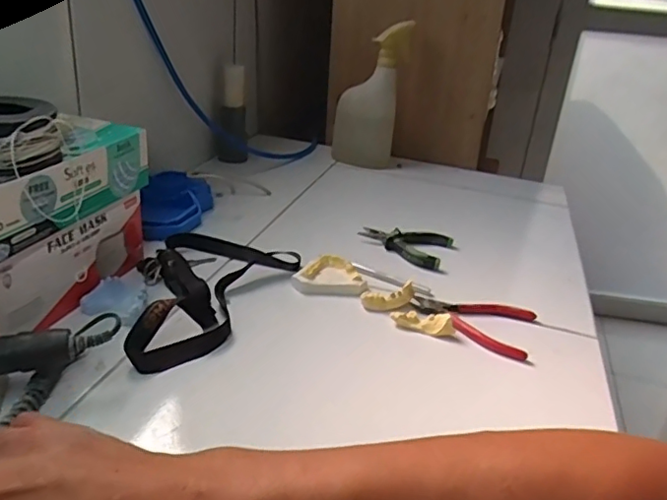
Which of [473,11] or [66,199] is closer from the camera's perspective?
[66,199]

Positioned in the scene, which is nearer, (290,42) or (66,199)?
(66,199)

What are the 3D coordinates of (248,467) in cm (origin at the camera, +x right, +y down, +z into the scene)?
(-4.3, 11.1, 29.3)

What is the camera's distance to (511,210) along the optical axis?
0.874 m

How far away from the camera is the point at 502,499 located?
0.267m

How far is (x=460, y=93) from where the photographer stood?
97.2cm

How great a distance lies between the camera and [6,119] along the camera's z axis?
42.4cm

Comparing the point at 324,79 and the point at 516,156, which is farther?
the point at 516,156

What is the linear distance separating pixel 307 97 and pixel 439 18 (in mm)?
274

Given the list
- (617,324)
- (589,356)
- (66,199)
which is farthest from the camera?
(617,324)

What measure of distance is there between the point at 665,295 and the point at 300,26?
5.749 feet

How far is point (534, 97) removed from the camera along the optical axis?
161.0 centimetres

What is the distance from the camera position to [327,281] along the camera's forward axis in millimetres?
600

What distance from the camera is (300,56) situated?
101.4 cm

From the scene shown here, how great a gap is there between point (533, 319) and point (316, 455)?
36.4 cm

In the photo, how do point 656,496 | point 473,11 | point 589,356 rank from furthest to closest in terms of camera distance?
point 473,11
point 589,356
point 656,496

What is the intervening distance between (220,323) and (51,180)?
19.1cm

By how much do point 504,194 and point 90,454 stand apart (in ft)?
2.509

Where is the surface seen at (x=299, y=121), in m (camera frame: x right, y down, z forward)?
(-0.064, -0.240, 1.072)

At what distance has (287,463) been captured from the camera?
0.296 meters

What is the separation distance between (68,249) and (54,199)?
5.5cm

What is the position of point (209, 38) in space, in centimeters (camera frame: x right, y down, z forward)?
(-18.6, -31.6, 85.8)

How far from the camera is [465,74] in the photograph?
94.7cm
